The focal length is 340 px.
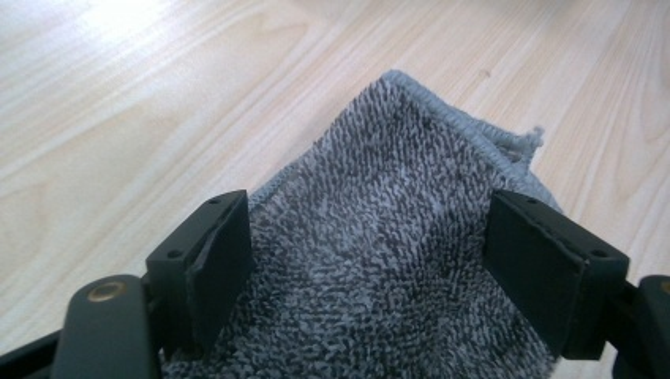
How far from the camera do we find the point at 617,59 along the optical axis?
18.9 cm

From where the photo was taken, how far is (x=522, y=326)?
8.8 centimetres

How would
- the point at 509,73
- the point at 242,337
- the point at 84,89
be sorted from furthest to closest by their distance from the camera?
the point at 509,73
the point at 84,89
the point at 242,337

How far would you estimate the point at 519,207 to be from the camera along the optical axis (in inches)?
3.16

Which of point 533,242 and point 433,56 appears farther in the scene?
point 433,56

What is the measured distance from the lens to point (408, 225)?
0.089 meters

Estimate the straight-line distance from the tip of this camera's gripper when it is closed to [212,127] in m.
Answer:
0.079

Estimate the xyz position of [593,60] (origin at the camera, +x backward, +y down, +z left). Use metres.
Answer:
(-0.187, -0.071, -0.142)

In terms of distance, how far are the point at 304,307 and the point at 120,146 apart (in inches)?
4.25

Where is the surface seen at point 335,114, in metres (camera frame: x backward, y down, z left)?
(-0.156, -0.034, 0.000)

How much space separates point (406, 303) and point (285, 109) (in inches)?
4.07

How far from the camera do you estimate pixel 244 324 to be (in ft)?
0.277

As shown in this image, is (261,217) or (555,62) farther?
(555,62)

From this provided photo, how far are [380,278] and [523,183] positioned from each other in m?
0.049

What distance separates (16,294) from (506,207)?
153mm

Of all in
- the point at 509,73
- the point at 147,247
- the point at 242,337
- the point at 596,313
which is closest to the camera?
the point at 596,313

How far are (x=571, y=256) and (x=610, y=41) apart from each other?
0.651 feet

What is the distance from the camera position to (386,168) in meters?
0.097

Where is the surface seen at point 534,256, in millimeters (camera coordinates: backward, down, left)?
(-74, 14, -43)

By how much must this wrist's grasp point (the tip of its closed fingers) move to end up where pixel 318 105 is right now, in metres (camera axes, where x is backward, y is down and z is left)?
(-0.044, -0.046, 0.017)

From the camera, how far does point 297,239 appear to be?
92 mm

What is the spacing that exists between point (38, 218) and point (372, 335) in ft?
0.415

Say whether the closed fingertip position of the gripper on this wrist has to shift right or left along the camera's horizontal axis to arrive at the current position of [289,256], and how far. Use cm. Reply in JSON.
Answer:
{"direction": "left", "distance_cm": 2.1}

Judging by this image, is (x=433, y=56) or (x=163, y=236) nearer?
(x=163, y=236)

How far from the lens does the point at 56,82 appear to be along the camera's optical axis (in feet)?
0.488

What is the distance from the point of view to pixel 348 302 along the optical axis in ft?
0.269

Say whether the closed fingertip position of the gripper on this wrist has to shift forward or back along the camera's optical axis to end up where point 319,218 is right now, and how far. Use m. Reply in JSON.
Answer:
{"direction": "back", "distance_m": 0.020}
